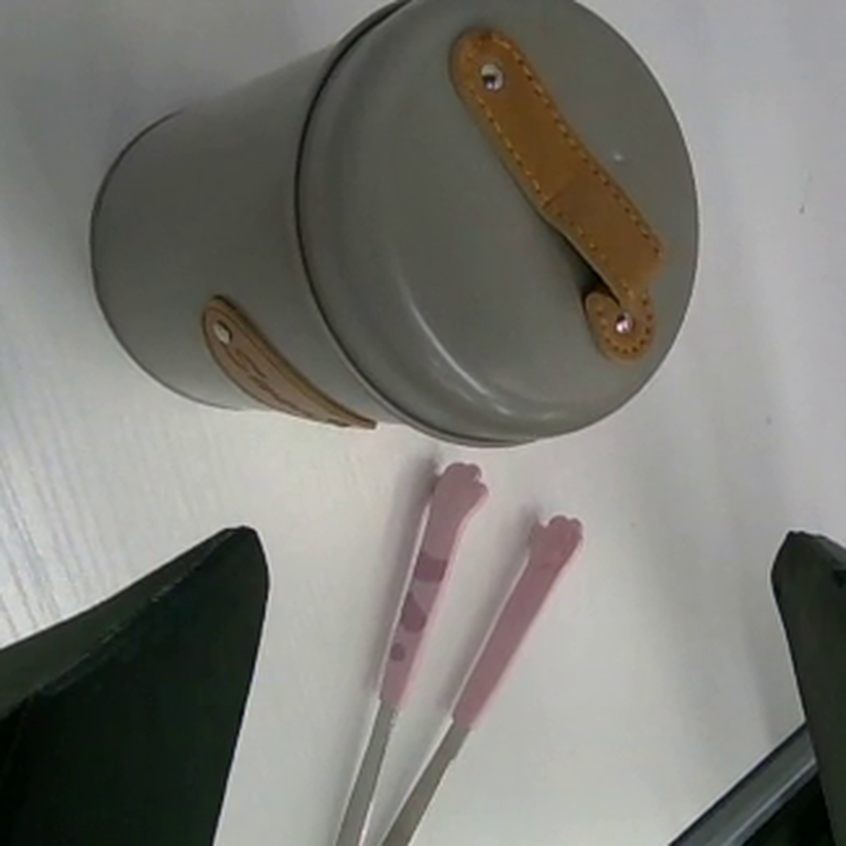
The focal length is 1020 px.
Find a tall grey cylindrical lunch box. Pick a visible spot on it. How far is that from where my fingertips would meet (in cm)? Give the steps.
Where the fingertips would meet: pixel (527, 555), depth ≈ 14.9 cm
Tall grey cylindrical lunch box: pixel (428, 230), depth ≈ 21.1 cm
Forward = object depth − fingertip depth = 21.1 − 14.9 = 6.2 cm
Right of the fingertips ≈ -2.1 cm
Down from the fingertips ≈ -5.9 cm
Straight-line distance = √(forward² + right² + down²) = √(6.2² + (-2.1)² + (-5.9)²) = 8.8 cm
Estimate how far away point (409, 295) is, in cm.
20.9
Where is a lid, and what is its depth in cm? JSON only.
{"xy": [475, 316], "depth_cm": 21.8}
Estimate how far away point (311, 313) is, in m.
0.218
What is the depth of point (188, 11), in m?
0.336
